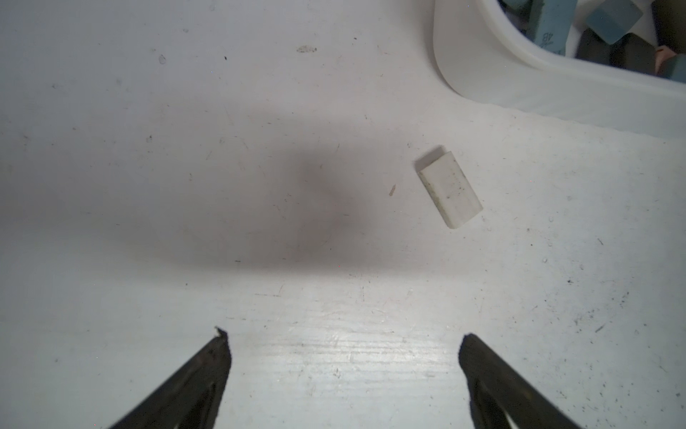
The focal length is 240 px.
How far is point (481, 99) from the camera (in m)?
0.162
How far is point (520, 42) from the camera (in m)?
0.108
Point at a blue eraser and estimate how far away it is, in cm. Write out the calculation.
Pixel: (551, 16)
Opposite edges: (529, 18), (570, 27)
Size in pixels = sqrt((570 - 529)^2 + (27 - 18)^2) = 42 px
Real size: about 2.8 cm
Distance from the camera = focal length * real size / size in pixels = 240 * 2.8 / 42 = 16.0 cm
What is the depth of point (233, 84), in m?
0.157
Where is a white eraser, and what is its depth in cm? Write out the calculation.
Pixel: (456, 200)
Opposite edges: (433, 161), (467, 220)
Size in pixels = sqrt((467 - 433)^2 + (220 - 161)^2) = 68 px
Real size: about 4.3 cm
Distance from the camera = focal length * real size / size in pixels = 240 * 4.3 / 68 = 15.2 cm
